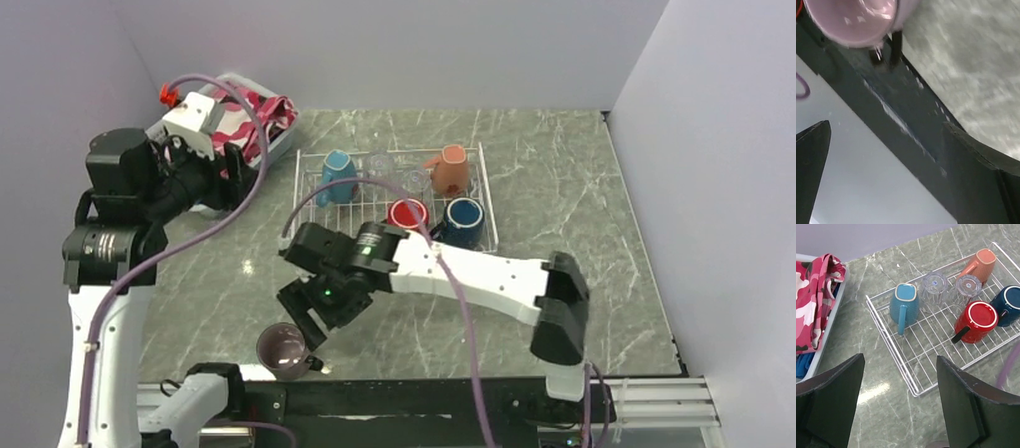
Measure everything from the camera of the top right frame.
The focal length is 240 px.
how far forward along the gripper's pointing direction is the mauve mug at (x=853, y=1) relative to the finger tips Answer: The approach-axis offset between the TCP and the mauve mug at (x=853, y=1) is 15.8 centimetres.
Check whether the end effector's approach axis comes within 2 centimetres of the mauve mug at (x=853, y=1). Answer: nope
